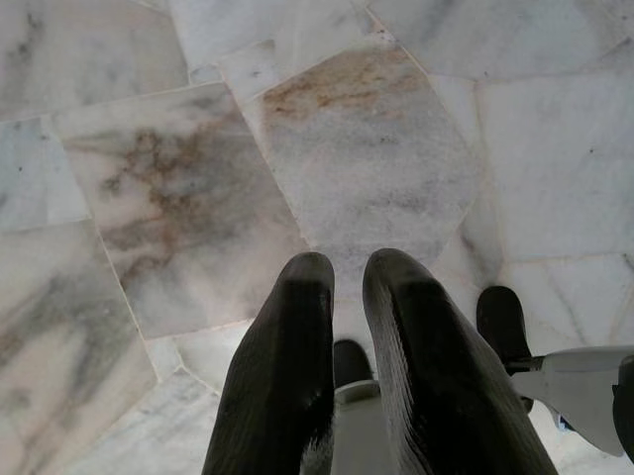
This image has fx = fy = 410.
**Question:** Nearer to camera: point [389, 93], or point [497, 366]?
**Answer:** point [497, 366]

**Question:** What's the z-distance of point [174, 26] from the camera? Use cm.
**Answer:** 73.4 centimetres

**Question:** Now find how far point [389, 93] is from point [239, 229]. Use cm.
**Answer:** 35.2 centimetres

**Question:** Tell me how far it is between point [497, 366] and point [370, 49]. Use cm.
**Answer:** 74.5 centimetres

